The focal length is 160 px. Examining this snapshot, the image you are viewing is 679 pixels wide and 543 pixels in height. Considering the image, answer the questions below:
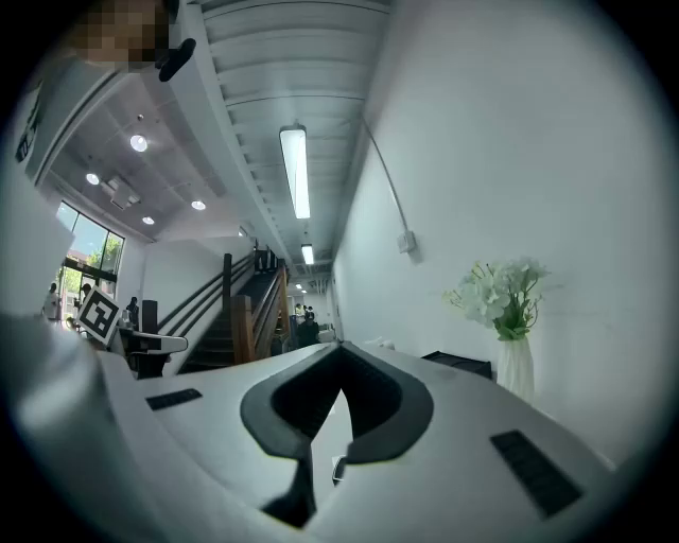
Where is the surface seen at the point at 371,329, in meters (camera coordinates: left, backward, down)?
(-0.305, -1.544, 0.632)

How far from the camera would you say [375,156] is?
99.3 centimetres

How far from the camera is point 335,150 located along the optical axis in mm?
1481

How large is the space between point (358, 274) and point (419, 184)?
1360 millimetres

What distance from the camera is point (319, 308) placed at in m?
4.26

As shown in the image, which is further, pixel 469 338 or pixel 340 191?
pixel 340 191

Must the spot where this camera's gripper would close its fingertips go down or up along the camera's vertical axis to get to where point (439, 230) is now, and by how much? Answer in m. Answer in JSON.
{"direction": "up", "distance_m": 0.190}

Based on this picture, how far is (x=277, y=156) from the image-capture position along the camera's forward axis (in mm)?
1440

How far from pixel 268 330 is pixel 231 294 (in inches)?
67.14

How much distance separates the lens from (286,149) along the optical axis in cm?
101.8

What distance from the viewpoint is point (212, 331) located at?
238.6cm

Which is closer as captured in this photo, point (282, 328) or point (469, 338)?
point (469, 338)

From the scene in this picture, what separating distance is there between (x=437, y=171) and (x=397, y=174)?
0.32 metres

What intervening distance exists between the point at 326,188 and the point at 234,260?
316.4cm

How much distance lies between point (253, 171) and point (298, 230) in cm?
164.5

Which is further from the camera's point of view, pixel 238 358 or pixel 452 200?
pixel 238 358

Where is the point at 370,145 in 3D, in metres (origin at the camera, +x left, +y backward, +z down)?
(-0.217, -1.017, -0.903)

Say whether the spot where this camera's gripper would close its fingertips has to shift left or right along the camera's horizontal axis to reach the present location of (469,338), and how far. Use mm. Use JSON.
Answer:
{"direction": "right", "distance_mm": 435}

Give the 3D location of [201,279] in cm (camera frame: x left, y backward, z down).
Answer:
(282.0, -260.4, 25.1)

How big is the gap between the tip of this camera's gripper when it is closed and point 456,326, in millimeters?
591

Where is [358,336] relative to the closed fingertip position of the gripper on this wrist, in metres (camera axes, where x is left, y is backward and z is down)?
(-0.247, -2.115, 0.968)

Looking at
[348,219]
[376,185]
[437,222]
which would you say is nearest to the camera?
[437,222]

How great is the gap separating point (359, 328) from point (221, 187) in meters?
3.31

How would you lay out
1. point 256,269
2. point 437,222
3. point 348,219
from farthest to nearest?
point 256,269
point 348,219
point 437,222

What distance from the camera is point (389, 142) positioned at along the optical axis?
76.3 centimetres

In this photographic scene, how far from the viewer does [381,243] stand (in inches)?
43.95

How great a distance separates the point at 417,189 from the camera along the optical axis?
633mm
